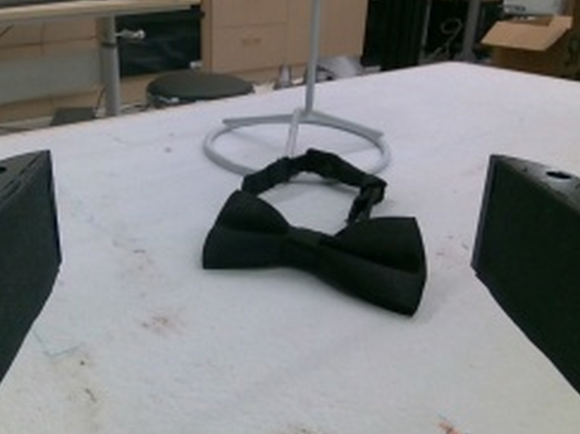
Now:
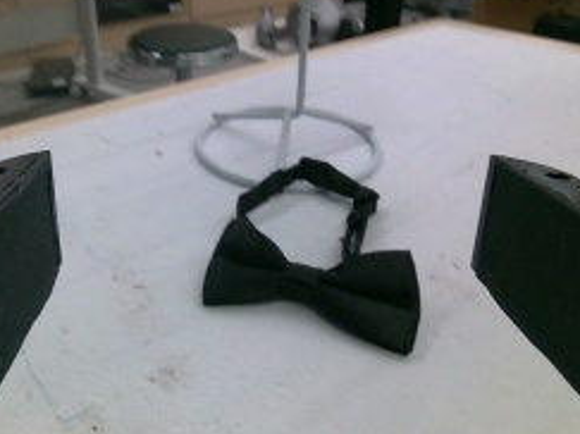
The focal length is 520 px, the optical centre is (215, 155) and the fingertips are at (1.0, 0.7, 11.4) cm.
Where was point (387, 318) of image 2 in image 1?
[391, 280]
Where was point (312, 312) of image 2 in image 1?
[313, 277]
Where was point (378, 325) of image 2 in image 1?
[381, 287]
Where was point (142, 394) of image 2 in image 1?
[133, 337]
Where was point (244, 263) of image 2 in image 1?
[245, 229]
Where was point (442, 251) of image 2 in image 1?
[451, 234]
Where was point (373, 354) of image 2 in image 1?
[376, 314]
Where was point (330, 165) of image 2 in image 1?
[337, 156]
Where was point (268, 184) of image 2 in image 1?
[274, 169]
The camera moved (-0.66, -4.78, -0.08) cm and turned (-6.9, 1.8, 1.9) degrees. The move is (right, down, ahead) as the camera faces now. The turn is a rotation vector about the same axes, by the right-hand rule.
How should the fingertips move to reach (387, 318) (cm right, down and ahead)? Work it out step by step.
Same point in image 1: (391, 280)
Lens distortion: small
Corrected for the turn = (391, 280) rotated by (6.9, -1.8, -1.9) degrees = (372, 209)
Shift in y = 209 - 318 = -109 px
Pixels from centre = 209 - 155 = 54 px
Depth = (focal length * move down - pixels from centre * move ahead) / shift = (520 * (-4.78) - 54 * (-0.08)) / (-109) = (-2485.6 - (-4.32)) / (-109) = -2481.28 / (-109) = 22.8 cm
Right of the camera = (x - centre x) * depth / focal length = (387 - 215) * 22.8 / 520 = 7.5 cm
Down from the camera = (y - centre y) * depth / focal length = (318 - 155) * 22.8 / 520 = 7.1 cm
From the fingertips = (right, down, depth) - fingertips = (7.5, 7.1, 22.8) - (1.0, 0.7, 11.4) = (6.5, 6.4, 11.4) cm
Between the fingers? no
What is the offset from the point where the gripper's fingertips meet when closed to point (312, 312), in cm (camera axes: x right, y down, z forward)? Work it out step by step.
Same point in image 1: (313, 277)
Lens distortion: small
Corrected for the turn = (313, 277) rotated by (6.9, -1.8, -1.9) degrees = (297, 209)
Shift in y = 209 - 312 = -103 px
Pixels from centre = 209 - 155 = 54 px
Depth = (focal length * move down - pixels from centre * move ahead) / shift = (520 * (-4.78) - 54 * (-0.08)) / (-103) = (-2485.6 - (-4.32)) / (-103) = -2481.28 / (-103) = 24.1 cm
Right of the camera = (x - centre x) * depth / focal length = (312 - 215) * 24.1 / 520 = 4.5 cm
Down from the camera = (y - centre y) * depth / focal length = (312 - 155) * 24.1 / 520 = 7.3 cm
From the fingertips = (right, down, depth) - fingertips = (4.5, 7.3, 24.1) - (1.0, 0.7, 11.4) = (3.5, 6.6, 12.7) cm
Between the fingers? no
